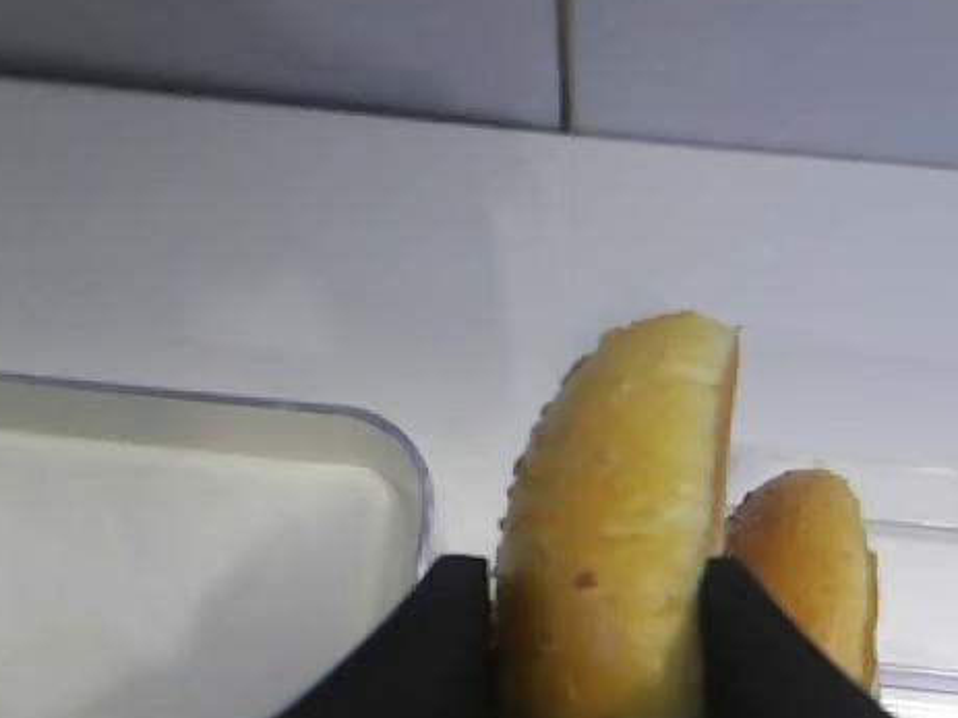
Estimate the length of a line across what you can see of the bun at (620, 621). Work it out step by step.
Real span: about 2.2 cm
Edge pixels: (498, 613), (696, 626)
Span in pixels = sqrt((696 - 498)^2 + (626 - 613)^2) = 198 px
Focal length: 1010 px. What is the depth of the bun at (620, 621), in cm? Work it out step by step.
Depth = focal length * real span / span in pixels = 1010 * 2.2 / 198 = 11.2 cm
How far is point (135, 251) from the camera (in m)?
0.335
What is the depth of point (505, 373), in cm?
32.7
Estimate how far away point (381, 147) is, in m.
0.351
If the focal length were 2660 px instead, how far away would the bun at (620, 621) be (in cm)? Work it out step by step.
Depth = focal length * real span / span in pixels = 2660 * 2.2 / 198 = 29.6 cm
